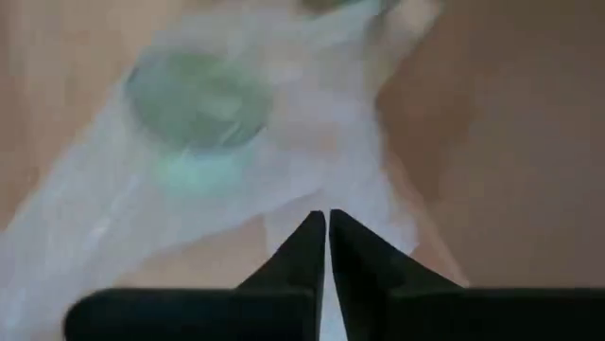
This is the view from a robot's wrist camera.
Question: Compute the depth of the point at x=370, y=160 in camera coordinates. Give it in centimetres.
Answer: The point at x=370, y=160 sits 34.0 centimetres from the camera.

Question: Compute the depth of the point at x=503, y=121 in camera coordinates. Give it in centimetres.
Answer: The point at x=503, y=121 sits 23.6 centimetres from the camera.

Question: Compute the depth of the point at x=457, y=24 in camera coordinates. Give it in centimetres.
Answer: The point at x=457, y=24 sits 25.0 centimetres from the camera.

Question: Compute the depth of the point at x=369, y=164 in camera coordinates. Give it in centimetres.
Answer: The point at x=369, y=164 sits 33.8 centimetres from the camera.

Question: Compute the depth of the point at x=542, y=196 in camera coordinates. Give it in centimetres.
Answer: The point at x=542, y=196 sits 22.5 centimetres from the camera.

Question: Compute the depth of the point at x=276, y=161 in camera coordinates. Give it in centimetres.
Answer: The point at x=276, y=161 sits 30.6 centimetres from the camera.

